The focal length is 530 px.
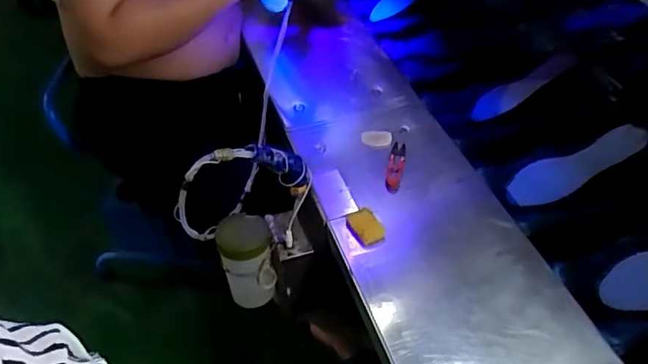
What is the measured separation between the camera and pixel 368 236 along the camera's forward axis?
0.688 metres

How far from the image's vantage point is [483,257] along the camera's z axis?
666 mm

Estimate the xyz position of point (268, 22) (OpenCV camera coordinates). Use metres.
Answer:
(-0.109, -0.314, 1.055)

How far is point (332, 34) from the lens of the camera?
1.015 metres

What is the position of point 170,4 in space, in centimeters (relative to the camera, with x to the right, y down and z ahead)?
(-23.6, -27.3, 82.4)

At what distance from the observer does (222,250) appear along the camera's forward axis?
0.752 meters

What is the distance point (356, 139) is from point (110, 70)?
488 mm

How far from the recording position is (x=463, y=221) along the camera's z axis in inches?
27.91

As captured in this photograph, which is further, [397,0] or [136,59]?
[397,0]

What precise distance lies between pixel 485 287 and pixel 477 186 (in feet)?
0.588

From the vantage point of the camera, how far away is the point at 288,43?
98.3 cm

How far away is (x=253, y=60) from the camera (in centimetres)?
102.1

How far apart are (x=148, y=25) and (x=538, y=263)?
663 millimetres

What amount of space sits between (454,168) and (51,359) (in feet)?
2.063

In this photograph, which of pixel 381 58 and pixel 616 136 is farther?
pixel 381 58

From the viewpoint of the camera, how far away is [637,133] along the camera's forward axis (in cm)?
79.7

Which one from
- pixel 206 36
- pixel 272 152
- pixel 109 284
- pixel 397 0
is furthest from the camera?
pixel 109 284

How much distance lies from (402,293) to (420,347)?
0.073 metres

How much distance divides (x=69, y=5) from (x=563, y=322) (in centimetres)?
82.6

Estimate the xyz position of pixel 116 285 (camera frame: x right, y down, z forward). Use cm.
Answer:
(-56.9, 28.3, 146.8)

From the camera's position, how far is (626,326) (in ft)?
2.172

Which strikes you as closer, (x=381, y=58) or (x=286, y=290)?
(x=286, y=290)

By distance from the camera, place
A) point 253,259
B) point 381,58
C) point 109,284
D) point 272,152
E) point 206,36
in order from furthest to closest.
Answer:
point 109,284
point 381,58
point 206,36
point 253,259
point 272,152
